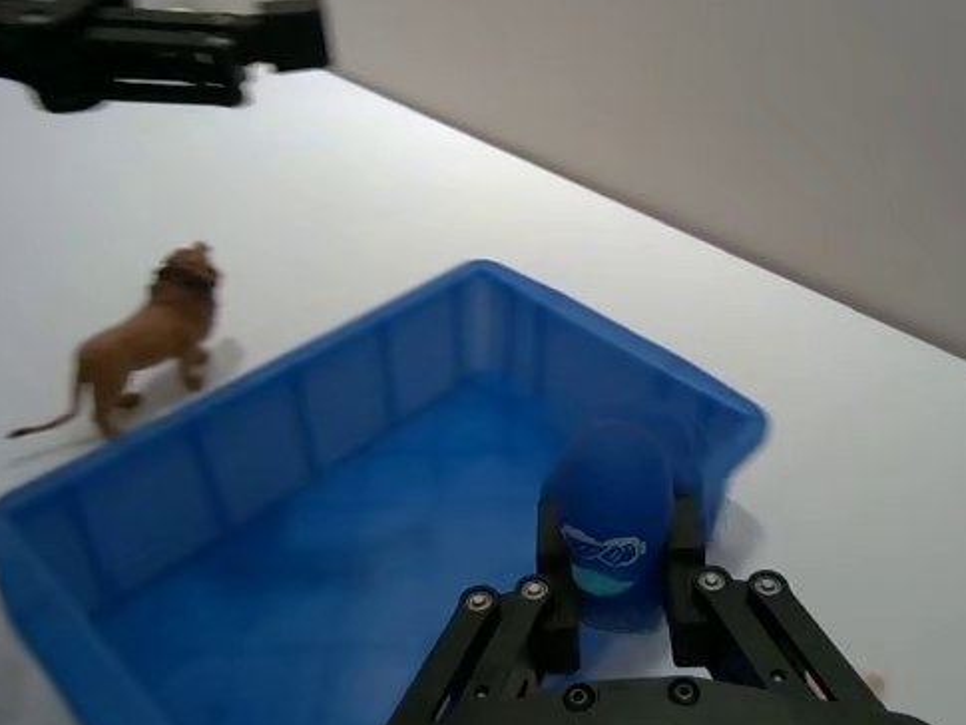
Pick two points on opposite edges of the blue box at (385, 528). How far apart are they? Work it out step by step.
True span ≈ 25.0 cm
Edges: (62, 692), (699, 371)
Apparent span = √((699 - 62)² + (692 - 371)²) = 713 px
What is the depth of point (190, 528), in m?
0.324
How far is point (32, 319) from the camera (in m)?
0.450
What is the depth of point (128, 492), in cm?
29.3
